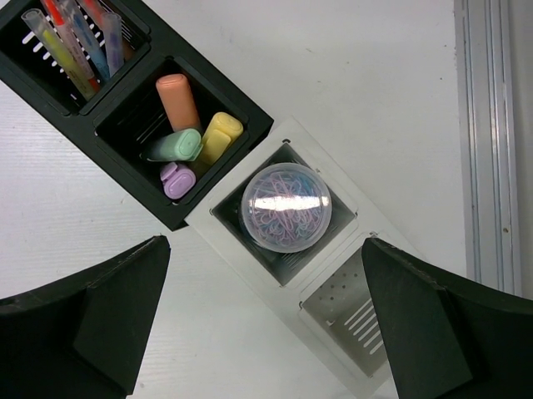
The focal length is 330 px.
(1) If the photo were rotated 180 degrees, which side would the black organizer seen at [110, 126] end up on, right or left?
A. left
B. right
Solution: B
(2) When listing objects in order starting from the image's left edge, does the yellow highlighter seen at [34, 17] come after or before the gripper?
A. after
B. before
Solution: B
